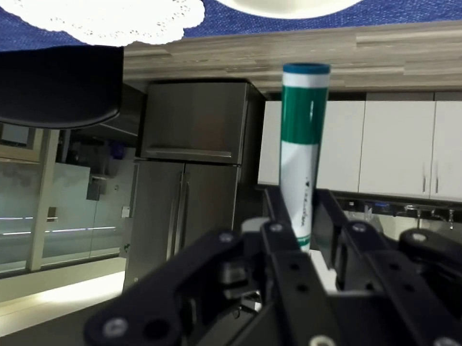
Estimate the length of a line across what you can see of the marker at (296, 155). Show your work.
True size ≈ 1.7 cm
Endpoints: (279, 155), (319, 157)
Size in pixels = √((319 − 279)² + (157 − 155)²) = 40 px
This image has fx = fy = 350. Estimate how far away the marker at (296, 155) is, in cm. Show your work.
Depth = focal length × true size ÷ size in pixels = 350 × 1.7 ÷ 40 = 14.9 cm
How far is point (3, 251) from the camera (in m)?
4.509
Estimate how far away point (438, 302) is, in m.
0.083
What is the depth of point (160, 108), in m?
3.150
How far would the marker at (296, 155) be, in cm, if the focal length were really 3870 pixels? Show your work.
Depth = focal length × true size ÷ size in pixels = 3870 × 1.7 ÷ 40 = 164.5 cm
